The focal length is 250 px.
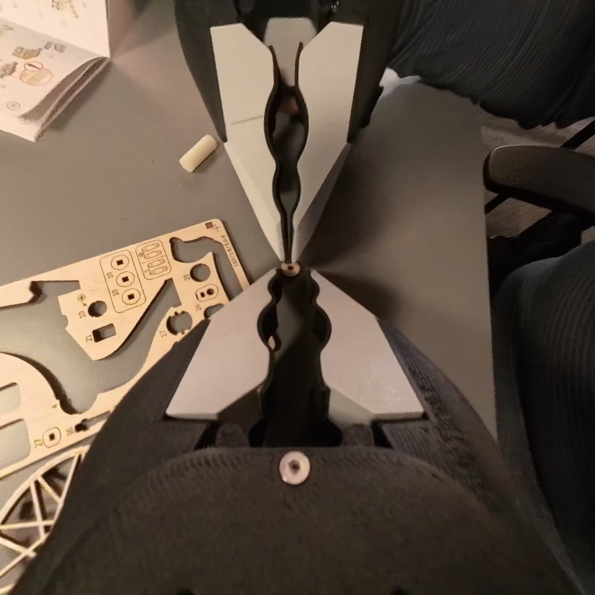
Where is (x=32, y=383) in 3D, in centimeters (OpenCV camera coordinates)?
(-13.0, 4.2, 12.2)

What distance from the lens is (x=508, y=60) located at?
0.18 meters

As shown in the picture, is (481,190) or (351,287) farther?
(481,190)

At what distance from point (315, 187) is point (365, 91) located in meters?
0.04

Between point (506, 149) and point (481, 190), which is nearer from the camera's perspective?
point (481, 190)

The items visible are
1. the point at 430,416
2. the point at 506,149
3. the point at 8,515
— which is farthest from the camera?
the point at 506,149

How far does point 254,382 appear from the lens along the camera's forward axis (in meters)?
0.07

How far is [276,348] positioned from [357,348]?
6.8 cm

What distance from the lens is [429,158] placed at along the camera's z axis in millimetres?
196

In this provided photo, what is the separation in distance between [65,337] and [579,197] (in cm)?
52.0

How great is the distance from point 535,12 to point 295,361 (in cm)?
27.4

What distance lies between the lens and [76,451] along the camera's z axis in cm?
11.5

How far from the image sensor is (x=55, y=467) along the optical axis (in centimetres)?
11.6

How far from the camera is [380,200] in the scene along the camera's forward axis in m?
0.18

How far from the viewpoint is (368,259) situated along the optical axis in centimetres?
16.5

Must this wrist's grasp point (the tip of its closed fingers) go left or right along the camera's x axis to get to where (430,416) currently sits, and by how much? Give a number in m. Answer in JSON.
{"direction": "right", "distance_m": 0.034}

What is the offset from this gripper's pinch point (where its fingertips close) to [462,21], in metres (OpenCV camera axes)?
(0.113, -0.174, 0.019)

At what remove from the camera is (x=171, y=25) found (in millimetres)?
207

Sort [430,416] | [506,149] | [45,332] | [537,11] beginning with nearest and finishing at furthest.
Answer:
[430,416], [45,332], [537,11], [506,149]

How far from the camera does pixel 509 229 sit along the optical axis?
41.67 inches

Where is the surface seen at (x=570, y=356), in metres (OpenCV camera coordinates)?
(0.186, 0.040, 0.170)

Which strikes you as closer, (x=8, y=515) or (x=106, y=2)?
(x=8, y=515)

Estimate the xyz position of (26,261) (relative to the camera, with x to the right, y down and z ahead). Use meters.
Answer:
(-0.153, -0.021, 0.141)

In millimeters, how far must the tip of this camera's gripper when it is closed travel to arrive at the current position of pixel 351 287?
35

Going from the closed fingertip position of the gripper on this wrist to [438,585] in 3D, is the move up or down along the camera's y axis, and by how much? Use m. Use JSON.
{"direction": "down", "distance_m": 0.058}

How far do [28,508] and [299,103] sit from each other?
21.9 cm

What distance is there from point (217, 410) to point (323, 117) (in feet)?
0.40
